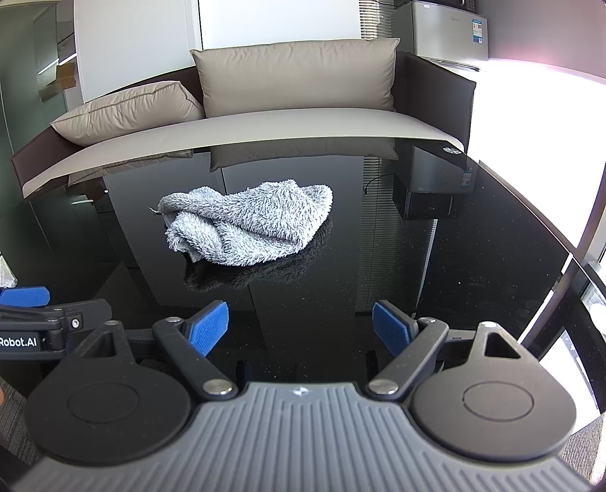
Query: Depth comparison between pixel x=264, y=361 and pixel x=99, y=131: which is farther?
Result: pixel x=99, y=131
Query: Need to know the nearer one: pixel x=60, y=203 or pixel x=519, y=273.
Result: pixel x=519, y=273
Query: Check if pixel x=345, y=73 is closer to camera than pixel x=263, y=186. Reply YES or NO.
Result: NO
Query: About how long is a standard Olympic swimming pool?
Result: A standard Olympic swimming pool is 50 metres long.
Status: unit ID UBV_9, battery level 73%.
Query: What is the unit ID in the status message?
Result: The unit ID is UBV_9.
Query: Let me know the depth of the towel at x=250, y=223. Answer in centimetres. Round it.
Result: 24
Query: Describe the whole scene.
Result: A crumpled grey towel lies on a shiny black table, seen from a camera above a gripper with two blue-padded fingers. Behind the table is a dark-sided sofa with beige cushions. Bright light comes in on the right side.
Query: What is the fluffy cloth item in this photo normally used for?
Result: Drying or wiping things.
